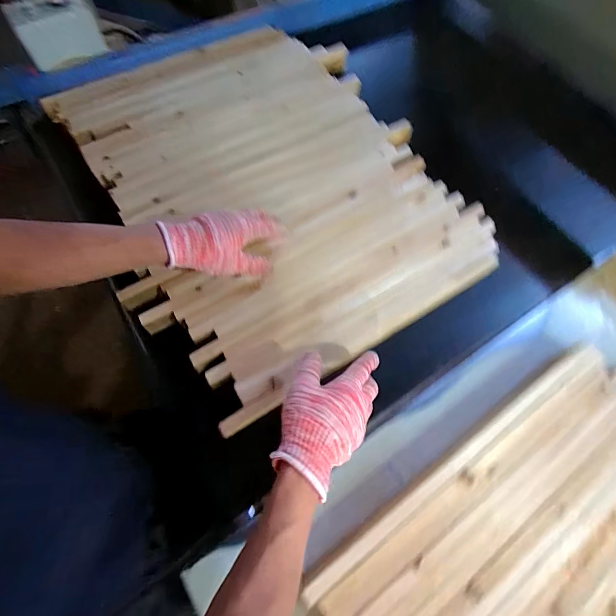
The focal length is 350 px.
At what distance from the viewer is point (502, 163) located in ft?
3.467

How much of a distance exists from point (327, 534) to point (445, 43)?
1.370 m

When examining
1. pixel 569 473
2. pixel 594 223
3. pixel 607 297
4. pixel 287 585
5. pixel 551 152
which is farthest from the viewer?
pixel 594 223

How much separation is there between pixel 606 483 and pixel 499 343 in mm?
208

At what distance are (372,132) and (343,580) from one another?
687 mm

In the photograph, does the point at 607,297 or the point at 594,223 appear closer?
the point at 607,297

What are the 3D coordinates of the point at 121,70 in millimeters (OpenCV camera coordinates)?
(-388, -492, 733)

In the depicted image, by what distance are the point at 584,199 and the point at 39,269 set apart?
1.339 metres

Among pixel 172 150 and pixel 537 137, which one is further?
pixel 537 137

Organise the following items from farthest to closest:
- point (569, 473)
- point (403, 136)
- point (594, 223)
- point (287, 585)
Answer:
point (594, 223), point (403, 136), point (569, 473), point (287, 585)

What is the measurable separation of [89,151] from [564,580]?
0.921 m

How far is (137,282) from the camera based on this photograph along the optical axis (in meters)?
0.523

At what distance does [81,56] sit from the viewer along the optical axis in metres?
0.702

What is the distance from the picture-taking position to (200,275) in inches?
20.67

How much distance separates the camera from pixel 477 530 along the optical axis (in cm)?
40.8

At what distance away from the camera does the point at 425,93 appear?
1.096m

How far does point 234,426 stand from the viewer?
461 mm

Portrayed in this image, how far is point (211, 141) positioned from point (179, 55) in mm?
291

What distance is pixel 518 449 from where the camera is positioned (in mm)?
443

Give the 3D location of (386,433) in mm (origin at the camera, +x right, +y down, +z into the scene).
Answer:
(108, 171, 482)

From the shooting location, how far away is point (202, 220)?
1.496 ft

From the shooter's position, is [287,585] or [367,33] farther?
[367,33]

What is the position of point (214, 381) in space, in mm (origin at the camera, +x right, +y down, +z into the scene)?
(-125, 98, 472)
